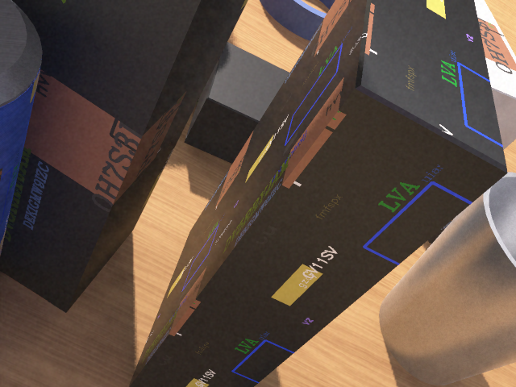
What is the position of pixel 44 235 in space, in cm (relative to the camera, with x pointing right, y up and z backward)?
(-7.9, -1.6, -20.3)

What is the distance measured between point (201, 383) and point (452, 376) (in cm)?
14.6

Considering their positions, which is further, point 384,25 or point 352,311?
point 352,311

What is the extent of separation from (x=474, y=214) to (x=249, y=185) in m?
0.123

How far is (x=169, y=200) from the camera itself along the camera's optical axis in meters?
0.295

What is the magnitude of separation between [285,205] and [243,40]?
313mm

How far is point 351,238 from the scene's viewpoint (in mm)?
139

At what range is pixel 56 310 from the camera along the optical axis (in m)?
0.232

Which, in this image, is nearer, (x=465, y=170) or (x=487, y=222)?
(x=465, y=170)

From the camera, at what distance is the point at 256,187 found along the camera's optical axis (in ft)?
0.531

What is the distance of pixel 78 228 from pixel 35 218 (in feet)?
0.060

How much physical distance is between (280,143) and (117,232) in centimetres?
9.9

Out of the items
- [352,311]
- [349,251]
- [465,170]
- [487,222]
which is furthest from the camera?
[352,311]

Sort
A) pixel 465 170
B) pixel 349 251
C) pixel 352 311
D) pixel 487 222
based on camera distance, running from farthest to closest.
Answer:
pixel 352 311 > pixel 487 222 > pixel 349 251 > pixel 465 170

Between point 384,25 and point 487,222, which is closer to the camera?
point 384,25

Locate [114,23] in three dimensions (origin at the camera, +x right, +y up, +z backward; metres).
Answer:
(-0.036, 0.042, -0.137)

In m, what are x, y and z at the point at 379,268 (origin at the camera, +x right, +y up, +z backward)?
(0.032, -0.020, -0.144)

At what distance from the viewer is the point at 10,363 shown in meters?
0.211

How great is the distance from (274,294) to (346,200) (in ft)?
0.146

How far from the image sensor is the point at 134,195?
20.8 centimetres

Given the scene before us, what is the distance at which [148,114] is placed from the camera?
0.151 metres

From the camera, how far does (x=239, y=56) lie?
34.0cm

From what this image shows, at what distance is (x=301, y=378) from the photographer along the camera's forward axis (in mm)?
264
